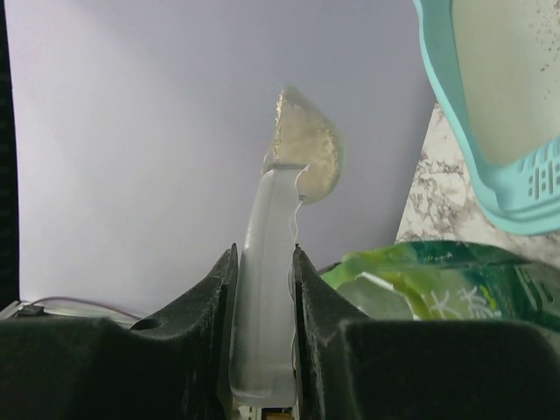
Q: Determine whether pixel (x=198, y=376) is positioned farther from the camera than pixel (x=52, y=53). Return a boolean.
A: False
Q: 40 centimeters: is pixel (x=310, y=189) farther than that from the camera? Return a boolean.
A: False
Q: Tell me if pixel (x=464, y=177) is nearer to the camera than 100 centimeters. Return a boolean.
A: True
Q: Camera-to-pixel (x=45, y=255) range? Reply in plain English.
A: The depth is 86.1 centimeters.
Q: How far away from the viewer does pixel (x=134, y=224) sit? Reply in plain English.
A: Maybe 84.0 centimeters.
Q: the depth at pixel (x=385, y=69)? Reply in plain English.
A: Roughly 74.5 centimeters from the viewpoint.
Q: Let me check the distance from pixel (x=45, y=255) to pixel (x=198, y=376). Reply in plain English.
A: ~98.7 centimeters
